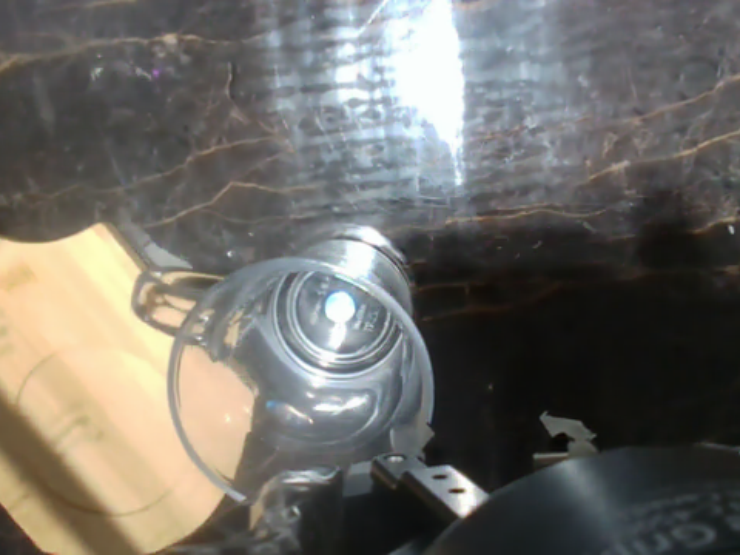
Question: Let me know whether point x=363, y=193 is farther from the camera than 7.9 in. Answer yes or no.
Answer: yes

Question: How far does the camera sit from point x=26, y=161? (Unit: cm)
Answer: approx. 36.0 cm

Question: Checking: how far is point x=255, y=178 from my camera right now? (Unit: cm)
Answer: approx. 35.3 cm

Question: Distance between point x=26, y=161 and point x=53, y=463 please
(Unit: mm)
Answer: approx. 163 mm

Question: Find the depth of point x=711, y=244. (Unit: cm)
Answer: approx. 34.2 cm

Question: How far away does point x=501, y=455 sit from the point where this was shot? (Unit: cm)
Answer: approx. 36.8 cm

